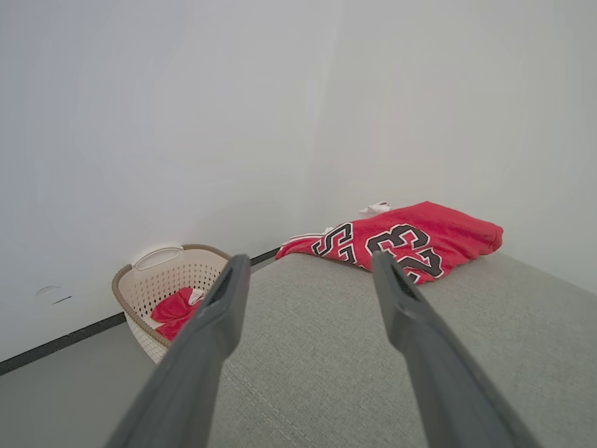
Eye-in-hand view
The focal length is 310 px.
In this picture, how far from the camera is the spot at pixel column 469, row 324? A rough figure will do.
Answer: Roughly 13 in
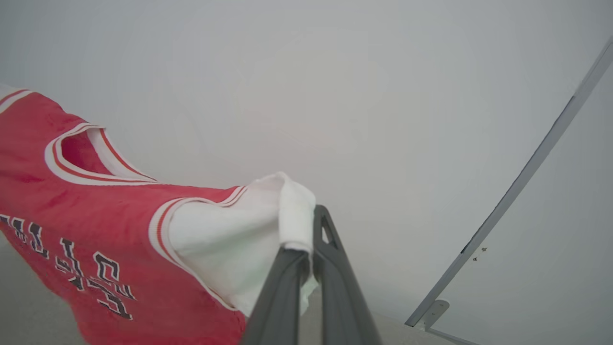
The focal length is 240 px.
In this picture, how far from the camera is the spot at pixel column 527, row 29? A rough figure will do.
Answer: Roughly 13 in
